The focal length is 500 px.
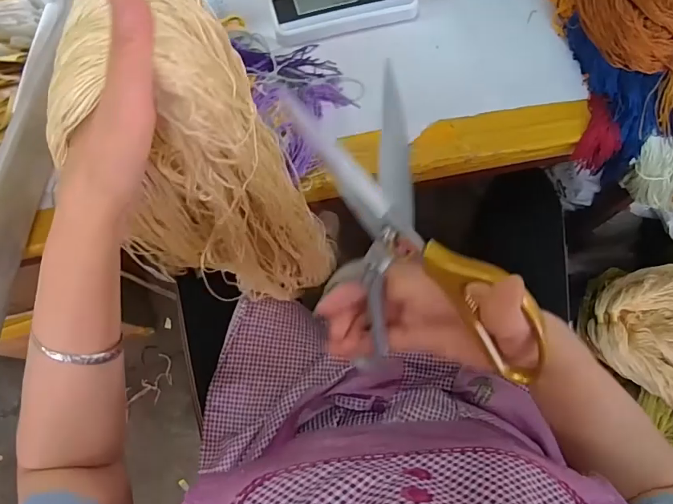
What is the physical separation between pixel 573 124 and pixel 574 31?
0.310 ft

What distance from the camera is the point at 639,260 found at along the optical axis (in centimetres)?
98.1

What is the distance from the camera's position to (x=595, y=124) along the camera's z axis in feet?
1.415

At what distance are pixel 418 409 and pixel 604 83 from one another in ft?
1.190

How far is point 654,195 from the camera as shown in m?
0.466

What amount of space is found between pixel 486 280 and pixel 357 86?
0.269 meters

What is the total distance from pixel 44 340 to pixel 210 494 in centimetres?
14.3

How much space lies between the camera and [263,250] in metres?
0.434

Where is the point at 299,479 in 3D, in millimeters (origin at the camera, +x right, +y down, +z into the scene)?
(-18, 138, 279)

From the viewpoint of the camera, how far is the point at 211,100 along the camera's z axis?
9.86 inches

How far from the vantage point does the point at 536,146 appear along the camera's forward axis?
0.443 metres

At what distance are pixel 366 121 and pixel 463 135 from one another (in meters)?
0.092

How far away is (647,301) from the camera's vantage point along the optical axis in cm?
69.9

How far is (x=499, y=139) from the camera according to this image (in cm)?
43.6

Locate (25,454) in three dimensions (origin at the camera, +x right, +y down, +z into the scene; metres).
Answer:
(-0.213, 0.149, 0.281)

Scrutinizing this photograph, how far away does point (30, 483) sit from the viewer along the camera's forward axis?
0.918 ft

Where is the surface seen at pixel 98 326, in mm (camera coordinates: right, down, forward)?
(-142, 47, 274)
